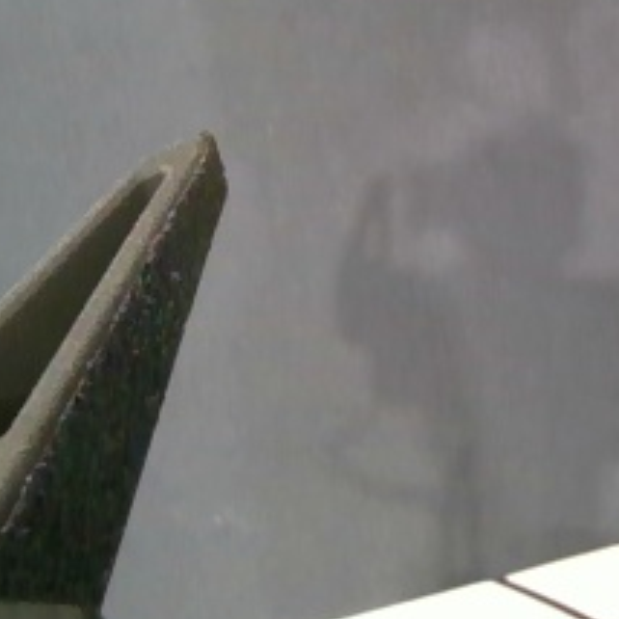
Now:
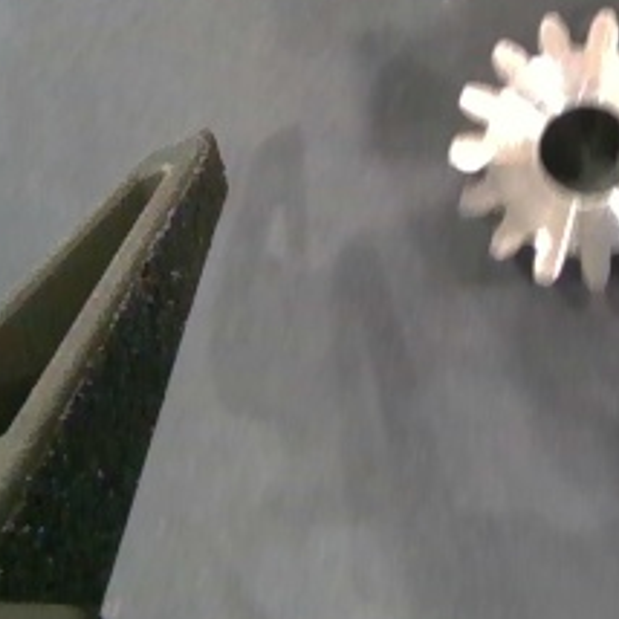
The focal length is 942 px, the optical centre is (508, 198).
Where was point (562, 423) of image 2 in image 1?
out of view
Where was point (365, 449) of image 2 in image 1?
out of view
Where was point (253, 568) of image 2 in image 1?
out of view
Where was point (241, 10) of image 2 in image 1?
out of view
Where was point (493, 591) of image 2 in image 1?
out of view
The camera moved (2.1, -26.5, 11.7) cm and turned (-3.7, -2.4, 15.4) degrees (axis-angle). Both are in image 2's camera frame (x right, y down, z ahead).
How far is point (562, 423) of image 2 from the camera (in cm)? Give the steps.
Same point in image 1: out of view, so can't triangulate
Estimated depth ≈ 17.9 cm
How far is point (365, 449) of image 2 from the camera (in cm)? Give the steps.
Same point in image 1: out of view, so can't triangulate
Estimated depth ≈ 18.0 cm
